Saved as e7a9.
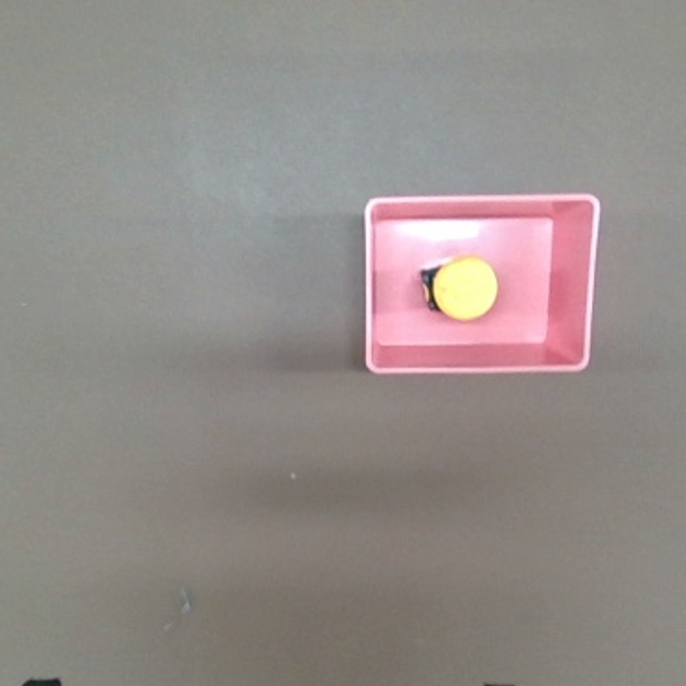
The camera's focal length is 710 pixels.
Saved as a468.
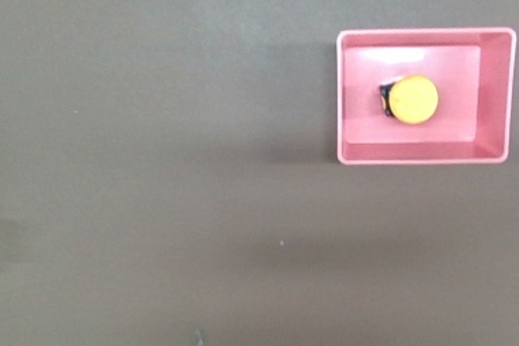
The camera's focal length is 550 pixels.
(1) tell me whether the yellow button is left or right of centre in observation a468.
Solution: Right
